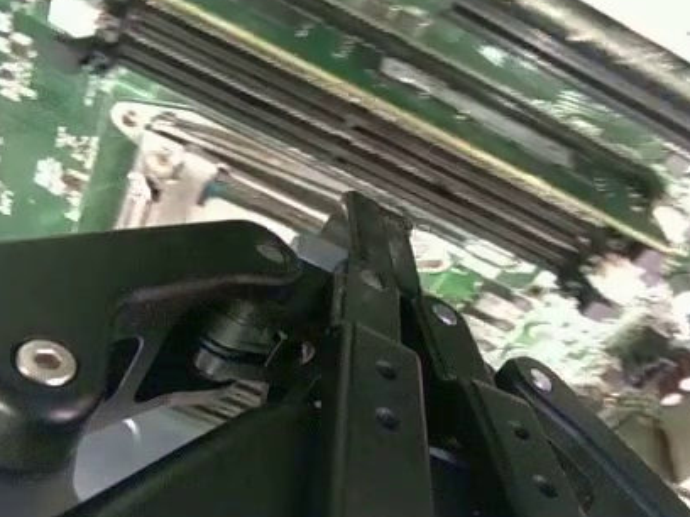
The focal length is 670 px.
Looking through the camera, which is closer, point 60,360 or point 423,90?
point 60,360

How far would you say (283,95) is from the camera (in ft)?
0.56

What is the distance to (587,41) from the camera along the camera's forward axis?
153 mm

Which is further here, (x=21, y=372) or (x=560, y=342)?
(x=560, y=342)

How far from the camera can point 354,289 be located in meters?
0.12

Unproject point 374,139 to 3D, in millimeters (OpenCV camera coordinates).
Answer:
(7, -31, 173)

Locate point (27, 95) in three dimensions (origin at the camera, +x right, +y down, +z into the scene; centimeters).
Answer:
(-8.8, -4.5, 18.2)

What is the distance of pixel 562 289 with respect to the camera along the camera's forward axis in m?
0.18

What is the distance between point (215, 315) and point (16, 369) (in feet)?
0.13

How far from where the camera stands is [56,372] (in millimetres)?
70

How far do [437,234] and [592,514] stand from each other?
0.10m

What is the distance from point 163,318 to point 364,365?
0.03 m

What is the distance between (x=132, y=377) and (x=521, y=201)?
0.388ft

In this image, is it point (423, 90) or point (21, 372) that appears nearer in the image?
point (21, 372)

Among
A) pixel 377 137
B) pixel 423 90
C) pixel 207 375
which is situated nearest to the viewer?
pixel 207 375

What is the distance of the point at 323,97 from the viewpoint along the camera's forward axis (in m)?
0.17

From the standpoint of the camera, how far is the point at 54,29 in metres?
0.17

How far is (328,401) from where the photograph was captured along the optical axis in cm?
8.6

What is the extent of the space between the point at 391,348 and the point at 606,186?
0.278 feet

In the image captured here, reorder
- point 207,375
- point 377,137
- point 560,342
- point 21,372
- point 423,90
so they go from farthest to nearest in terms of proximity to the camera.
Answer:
1. point 560,342
2. point 377,137
3. point 423,90
4. point 207,375
5. point 21,372

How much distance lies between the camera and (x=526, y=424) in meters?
0.10

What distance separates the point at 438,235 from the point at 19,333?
5.42 inches

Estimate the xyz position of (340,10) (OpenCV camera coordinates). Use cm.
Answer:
(-0.1, -5.8, 15.8)
